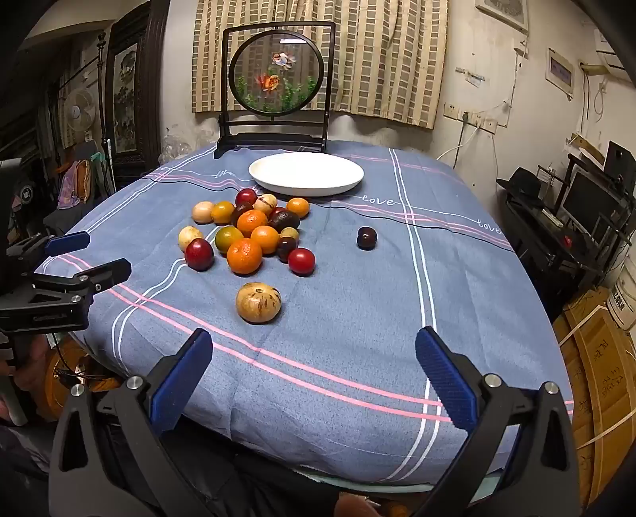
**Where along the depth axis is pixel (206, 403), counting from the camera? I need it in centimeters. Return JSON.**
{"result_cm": 16.3}

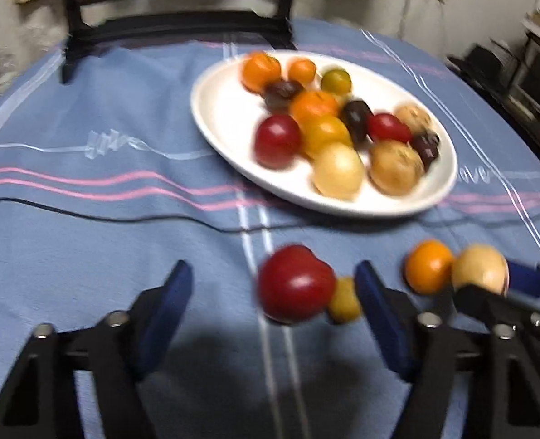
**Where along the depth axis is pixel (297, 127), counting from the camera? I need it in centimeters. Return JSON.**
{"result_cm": 19.4}

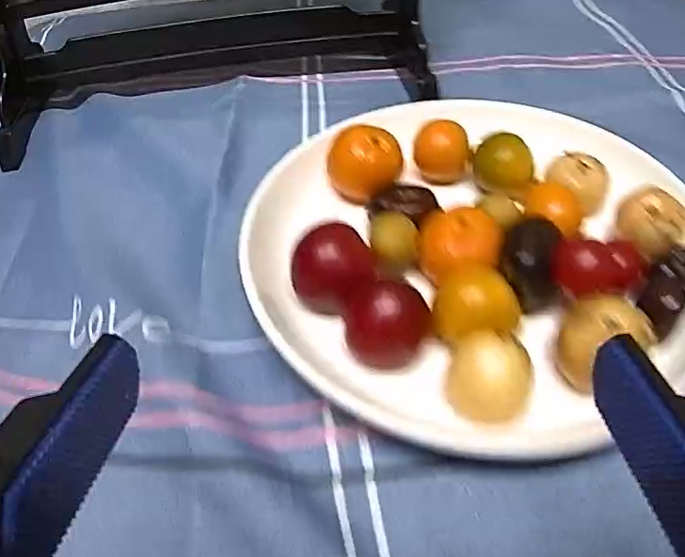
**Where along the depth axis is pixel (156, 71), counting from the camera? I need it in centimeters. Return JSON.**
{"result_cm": 44.3}

